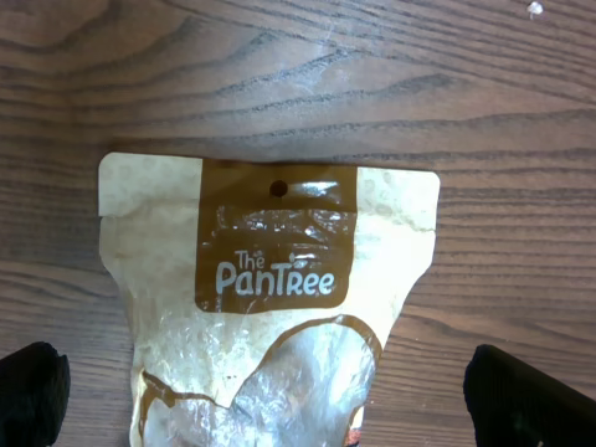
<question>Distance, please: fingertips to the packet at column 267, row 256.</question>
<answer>Approx. 3.2 inches</answer>
